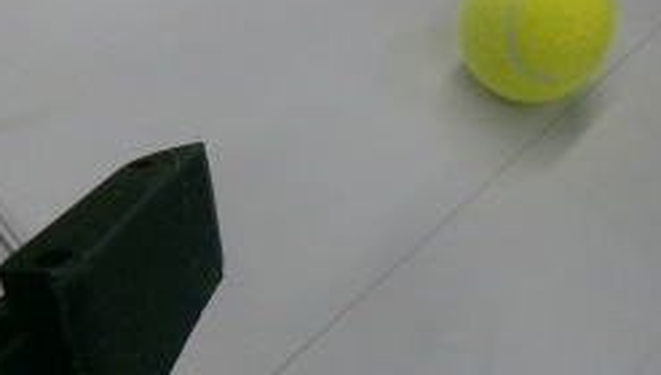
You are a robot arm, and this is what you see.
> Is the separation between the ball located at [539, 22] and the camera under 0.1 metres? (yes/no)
No.
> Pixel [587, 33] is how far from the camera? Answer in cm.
22.0 centimetres.
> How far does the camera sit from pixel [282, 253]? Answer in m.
0.225 metres.
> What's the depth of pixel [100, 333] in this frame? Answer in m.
0.072 metres.
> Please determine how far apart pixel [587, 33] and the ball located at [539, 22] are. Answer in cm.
2.1 centimetres.
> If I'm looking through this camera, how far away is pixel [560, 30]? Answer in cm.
21.8 centimetres.
